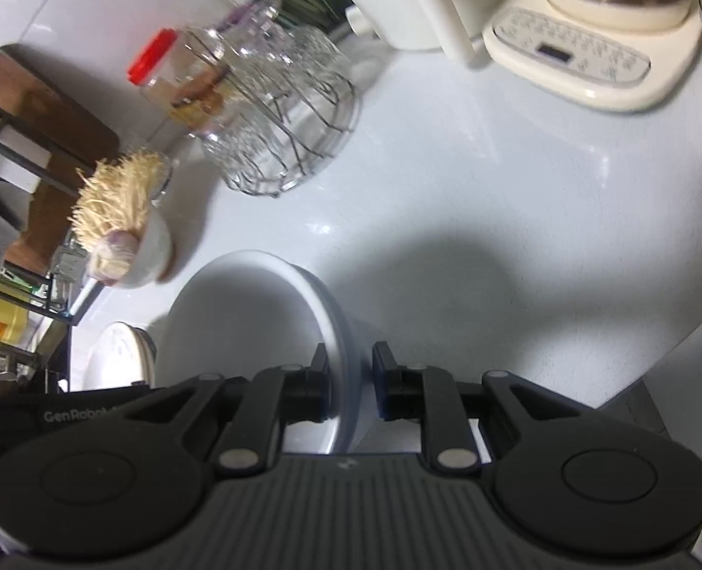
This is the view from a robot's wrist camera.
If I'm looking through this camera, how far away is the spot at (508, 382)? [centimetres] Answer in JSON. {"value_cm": 8.6}
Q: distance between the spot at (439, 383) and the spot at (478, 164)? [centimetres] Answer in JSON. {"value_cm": 21.1}
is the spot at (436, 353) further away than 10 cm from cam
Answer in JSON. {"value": true}
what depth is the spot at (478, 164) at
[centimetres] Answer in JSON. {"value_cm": 25.3}
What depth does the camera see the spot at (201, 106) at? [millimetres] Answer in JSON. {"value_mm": 272}
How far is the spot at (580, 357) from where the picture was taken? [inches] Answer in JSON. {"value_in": 7.0}
